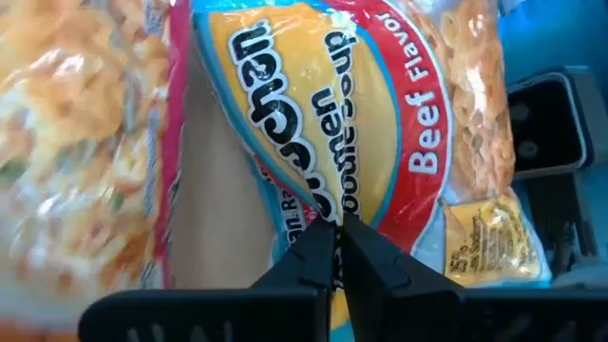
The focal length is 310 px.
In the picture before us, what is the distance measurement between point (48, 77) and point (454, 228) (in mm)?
127

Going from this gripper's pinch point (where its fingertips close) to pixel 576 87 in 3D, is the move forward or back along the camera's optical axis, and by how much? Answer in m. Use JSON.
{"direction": "forward", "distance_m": 0.020}

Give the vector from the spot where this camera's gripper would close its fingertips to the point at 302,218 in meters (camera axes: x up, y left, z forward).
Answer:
(0.003, 0.012, 0.001)

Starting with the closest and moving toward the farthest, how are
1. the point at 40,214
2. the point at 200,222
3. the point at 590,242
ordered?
the point at 40,214 → the point at 200,222 → the point at 590,242

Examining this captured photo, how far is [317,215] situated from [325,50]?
0.053m

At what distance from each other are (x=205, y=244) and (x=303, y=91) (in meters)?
0.067

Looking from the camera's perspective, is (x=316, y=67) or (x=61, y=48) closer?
(x=61, y=48)

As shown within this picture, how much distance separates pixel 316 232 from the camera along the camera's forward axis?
0.287 ft

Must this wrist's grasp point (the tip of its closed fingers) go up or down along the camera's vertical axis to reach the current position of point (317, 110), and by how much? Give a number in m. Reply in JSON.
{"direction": "up", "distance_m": 0.038}

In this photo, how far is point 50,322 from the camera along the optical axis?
0.066 m

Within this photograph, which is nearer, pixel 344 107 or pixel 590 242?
pixel 344 107

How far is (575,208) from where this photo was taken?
0.139m

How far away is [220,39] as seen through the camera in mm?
94

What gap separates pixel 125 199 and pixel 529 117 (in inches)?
6.51

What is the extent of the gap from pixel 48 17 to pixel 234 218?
0.081 metres

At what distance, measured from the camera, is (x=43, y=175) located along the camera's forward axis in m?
0.069

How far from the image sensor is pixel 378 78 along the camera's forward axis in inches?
3.97

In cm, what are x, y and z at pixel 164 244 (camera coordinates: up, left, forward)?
(-1.9, 3.9, 8.4)

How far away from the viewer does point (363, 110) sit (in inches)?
3.99

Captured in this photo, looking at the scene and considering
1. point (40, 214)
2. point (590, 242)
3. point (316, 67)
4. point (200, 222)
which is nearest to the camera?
point (40, 214)

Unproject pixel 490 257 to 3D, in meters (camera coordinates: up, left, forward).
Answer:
(-0.031, -0.068, 0.113)

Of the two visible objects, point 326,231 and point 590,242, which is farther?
point 590,242

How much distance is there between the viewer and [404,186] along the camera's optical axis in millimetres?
105

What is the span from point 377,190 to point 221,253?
63 millimetres

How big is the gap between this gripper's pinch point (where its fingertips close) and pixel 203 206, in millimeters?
51

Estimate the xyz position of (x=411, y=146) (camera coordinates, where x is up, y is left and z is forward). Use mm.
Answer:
(9, -36, 104)

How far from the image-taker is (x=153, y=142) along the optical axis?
80mm
